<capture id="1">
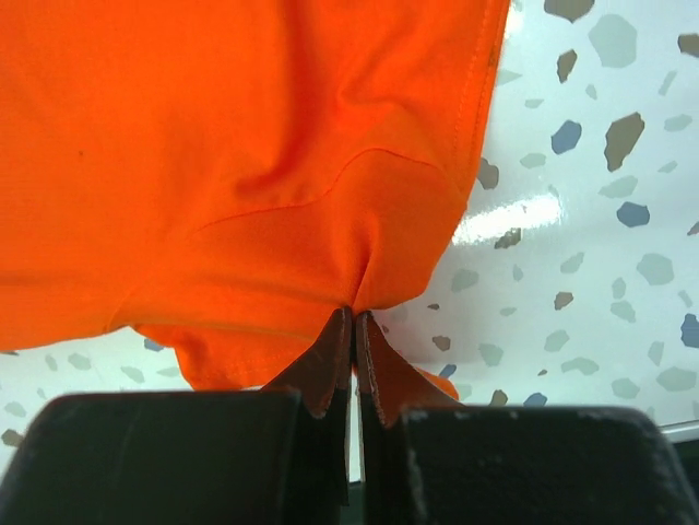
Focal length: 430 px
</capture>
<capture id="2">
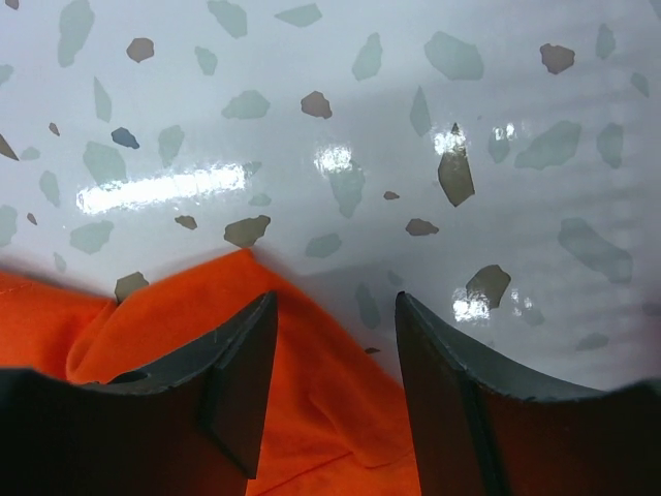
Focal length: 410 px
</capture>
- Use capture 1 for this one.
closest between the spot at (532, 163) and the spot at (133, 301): the spot at (532, 163)
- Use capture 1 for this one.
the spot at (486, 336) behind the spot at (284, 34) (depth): 4 cm
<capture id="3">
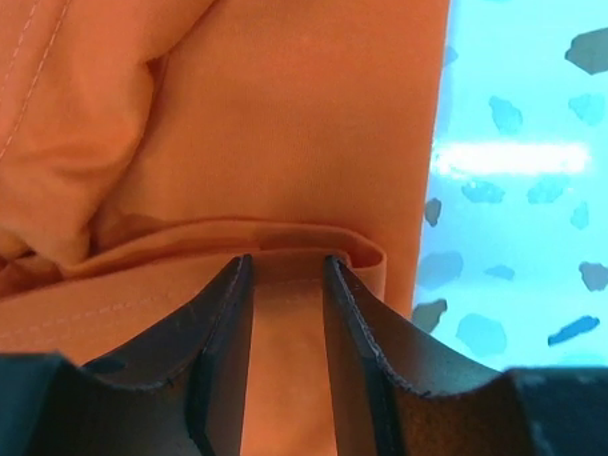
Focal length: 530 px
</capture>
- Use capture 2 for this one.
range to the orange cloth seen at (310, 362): 16 cm
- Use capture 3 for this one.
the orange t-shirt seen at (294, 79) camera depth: 13 cm
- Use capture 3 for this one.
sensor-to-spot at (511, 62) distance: 13 cm
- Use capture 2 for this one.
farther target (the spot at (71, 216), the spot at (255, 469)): the spot at (71, 216)
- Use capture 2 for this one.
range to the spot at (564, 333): 15 cm
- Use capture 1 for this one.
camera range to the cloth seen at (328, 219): 21 cm
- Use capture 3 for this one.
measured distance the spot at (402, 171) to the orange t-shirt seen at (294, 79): 4 cm
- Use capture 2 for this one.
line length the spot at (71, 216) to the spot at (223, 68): 8 cm
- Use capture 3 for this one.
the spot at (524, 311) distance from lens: 16 cm
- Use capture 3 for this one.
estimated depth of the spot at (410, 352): 8 cm
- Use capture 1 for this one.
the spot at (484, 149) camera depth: 21 cm
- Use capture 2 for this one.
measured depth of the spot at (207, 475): 7 cm
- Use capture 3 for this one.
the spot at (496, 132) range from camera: 14 cm
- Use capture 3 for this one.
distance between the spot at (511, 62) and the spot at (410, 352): 8 cm
